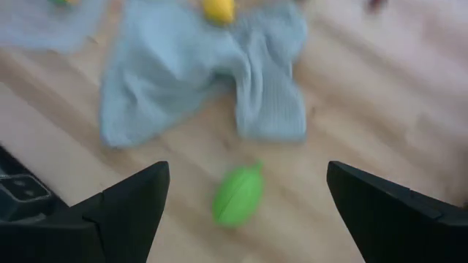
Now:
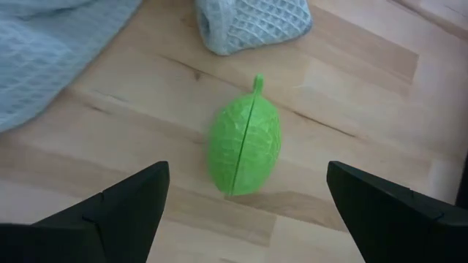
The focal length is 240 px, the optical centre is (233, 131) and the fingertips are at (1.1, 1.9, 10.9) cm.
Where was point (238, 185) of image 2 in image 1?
[224, 216]
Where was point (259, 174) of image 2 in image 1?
[235, 218]
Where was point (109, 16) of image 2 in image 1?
[190, 104]
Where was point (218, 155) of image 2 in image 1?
[220, 196]
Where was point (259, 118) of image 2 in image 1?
[247, 183]
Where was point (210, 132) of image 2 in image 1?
[223, 180]
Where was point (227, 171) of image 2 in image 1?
[219, 206]
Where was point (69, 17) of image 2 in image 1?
[173, 100]
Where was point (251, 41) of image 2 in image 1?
[263, 136]
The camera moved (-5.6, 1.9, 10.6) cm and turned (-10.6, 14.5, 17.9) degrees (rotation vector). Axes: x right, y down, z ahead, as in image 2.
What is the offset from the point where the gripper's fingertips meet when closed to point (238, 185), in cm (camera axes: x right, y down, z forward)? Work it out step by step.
Match in image 1: (224, 216)
Lens distortion: small
With the camera's turn undone = (224, 216) rotated by (10.6, -14.5, -17.9) degrees = (184, 179)
Disparity in x = 184 - 238 = -54 px
Pixels from centre = 184 - 233 = -49 px
Depth = (focal length * move right - pixels from centre * move ahead) / disparity = (240 * (-5.6) - (-49) * 10.6) / (-54) = (-1344 - (-519.4)) / (-54) = -824.6 / (-54) = 15.3 cm
Right of the camera = (x - centre x) * depth / focal length = (238 - 233) * 15.3 / 240 = 0.3 cm
Down from the camera = (y - centre y) * depth / focal length = (185 - 131) * 15.3 / 240 = 3.4 cm
Offset = (right, down, depth) - fingertips = (0.3, 3.4, 15.3) - (1.1, 1.9, 10.9) = (-0.8, 1.5, 4.4) cm
If I closed now, would that point be between the fingertips? no
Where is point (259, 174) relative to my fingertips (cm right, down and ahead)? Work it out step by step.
Match in image 1: (235, 218)
Lens distortion: small
With the camera's turn undone = (235, 218) rotated by (10.6, -14.5, -17.9) degrees = (195, 177)
Disparity in x = 195 - 259 = -64 px
Pixels from centre = 195 - 233 = -38 px
Depth = (focal length * move right - pixels from centre * move ahead) / disparity = (240 * (-5.6) - (-38) * 10.6) / (-64) = (-1344 - (-402.8)) / (-64) = -941.2 / (-64) = 14.7 cm
Right of the camera = (x - centre x) * depth / focal length = (259 - 233) * 14.7 / 240 = 1.6 cm
Down from the camera = (y - centre y) * depth / focal length = (174 - 131) * 14.7 / 240 = 2.6 cm
Offset = (right, down, depth) - fingertips = (1.6, 2.6, 14.7) - (1.1, 1.9, 10.9) = (0.5, 0.7, 3.8) cm
If I closed now, would that point be between the fingertips? no
